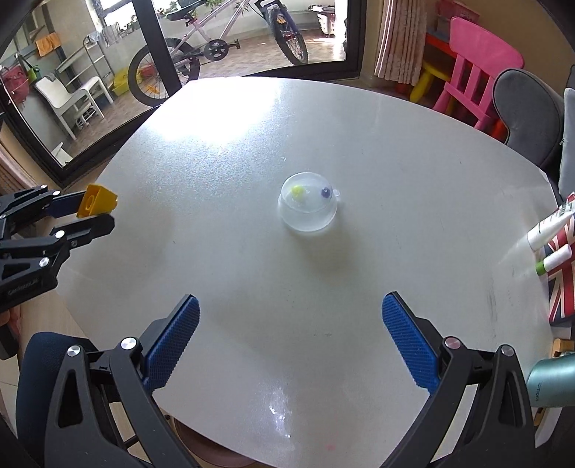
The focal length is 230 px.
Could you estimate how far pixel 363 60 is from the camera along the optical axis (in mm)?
1051

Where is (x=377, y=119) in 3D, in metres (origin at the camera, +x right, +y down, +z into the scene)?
(0.137, -0.175, 0.294)

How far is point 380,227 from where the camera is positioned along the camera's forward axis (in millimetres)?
215

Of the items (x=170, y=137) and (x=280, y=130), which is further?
(x=170, y=137)

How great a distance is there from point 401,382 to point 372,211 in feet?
0.56

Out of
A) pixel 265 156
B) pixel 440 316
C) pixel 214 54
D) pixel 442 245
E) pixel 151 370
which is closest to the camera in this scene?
pixel 151 370

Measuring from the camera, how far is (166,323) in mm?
80

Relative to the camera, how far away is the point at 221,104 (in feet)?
1.15

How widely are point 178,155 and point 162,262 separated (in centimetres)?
16.7

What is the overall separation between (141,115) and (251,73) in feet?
2.50

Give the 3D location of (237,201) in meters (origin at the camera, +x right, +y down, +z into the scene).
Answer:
(-0.055, -0.036, 0.244)

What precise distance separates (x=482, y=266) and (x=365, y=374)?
0.572 ft

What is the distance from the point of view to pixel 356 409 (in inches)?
5.58

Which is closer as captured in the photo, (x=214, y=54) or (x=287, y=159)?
(x=287, y=159)

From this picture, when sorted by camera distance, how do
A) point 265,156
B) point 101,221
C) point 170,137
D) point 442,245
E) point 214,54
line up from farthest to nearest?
point 214,54
point 170,137
point 265,156
point 442,245
point 101,221

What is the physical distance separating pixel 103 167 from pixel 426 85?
6.584 ft

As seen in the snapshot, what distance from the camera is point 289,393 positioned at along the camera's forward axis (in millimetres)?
155

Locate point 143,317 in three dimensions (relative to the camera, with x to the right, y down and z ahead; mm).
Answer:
(-153, 88, 193)

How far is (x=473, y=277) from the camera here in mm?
178

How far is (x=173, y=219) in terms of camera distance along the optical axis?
24.3cm

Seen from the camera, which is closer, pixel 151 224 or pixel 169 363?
pixel 169 363

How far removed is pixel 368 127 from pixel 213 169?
0.733 ft

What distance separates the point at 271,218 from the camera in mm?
231
